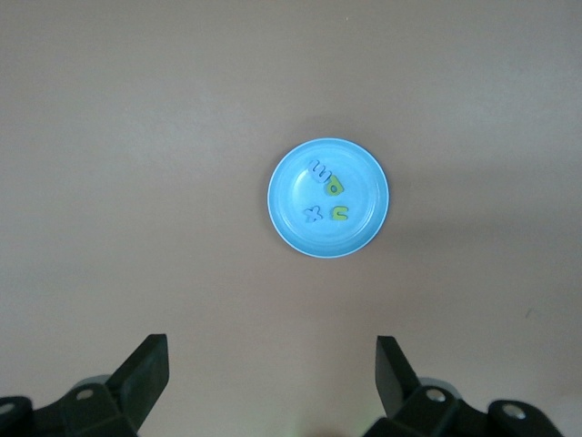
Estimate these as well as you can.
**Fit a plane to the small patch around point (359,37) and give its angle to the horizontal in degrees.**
0 deg

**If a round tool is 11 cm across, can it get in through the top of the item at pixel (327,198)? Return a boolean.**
true

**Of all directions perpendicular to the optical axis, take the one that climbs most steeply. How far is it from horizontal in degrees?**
11 deg

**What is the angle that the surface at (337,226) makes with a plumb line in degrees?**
89 deg

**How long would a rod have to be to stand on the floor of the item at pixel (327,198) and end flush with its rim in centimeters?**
2 cm

